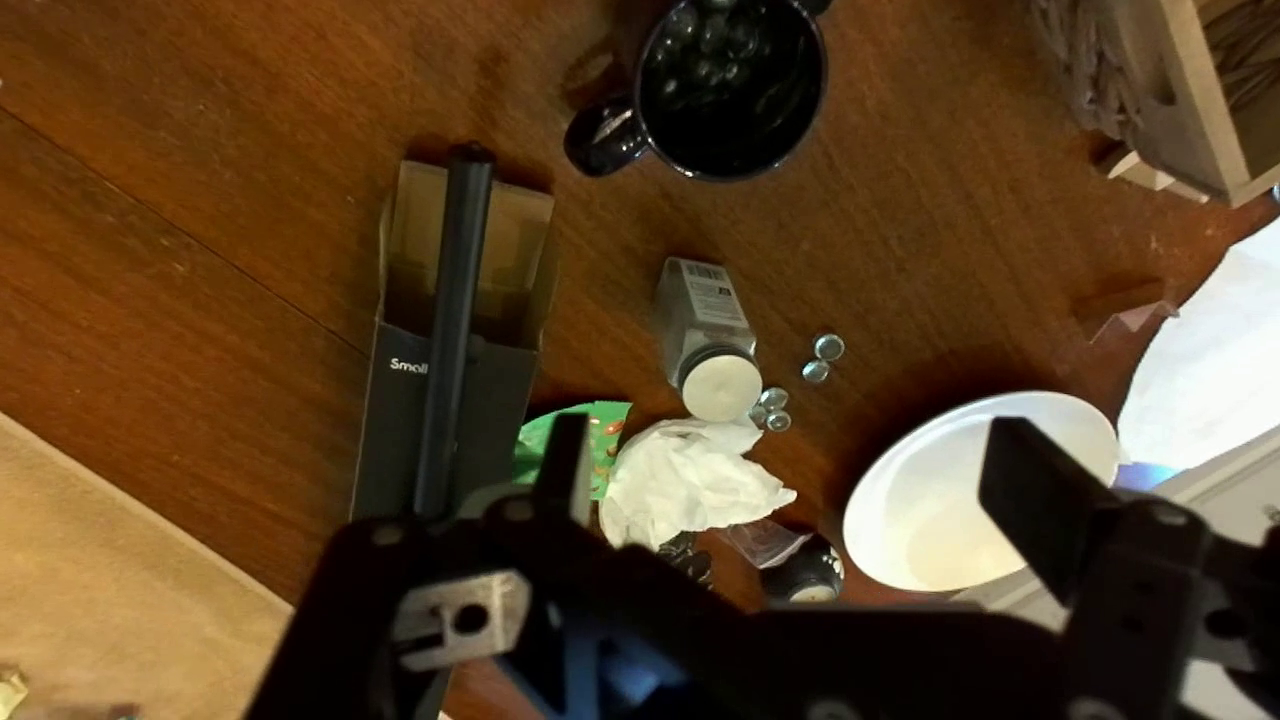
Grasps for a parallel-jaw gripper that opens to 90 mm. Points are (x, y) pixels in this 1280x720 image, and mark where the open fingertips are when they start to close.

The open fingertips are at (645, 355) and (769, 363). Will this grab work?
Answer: Yes

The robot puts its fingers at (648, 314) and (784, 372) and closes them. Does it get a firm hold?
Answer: Yes

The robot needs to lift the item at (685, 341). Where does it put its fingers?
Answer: [[655, 346], [764, 365]]

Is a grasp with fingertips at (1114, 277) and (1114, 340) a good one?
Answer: Yes

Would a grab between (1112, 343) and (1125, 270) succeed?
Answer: Yes

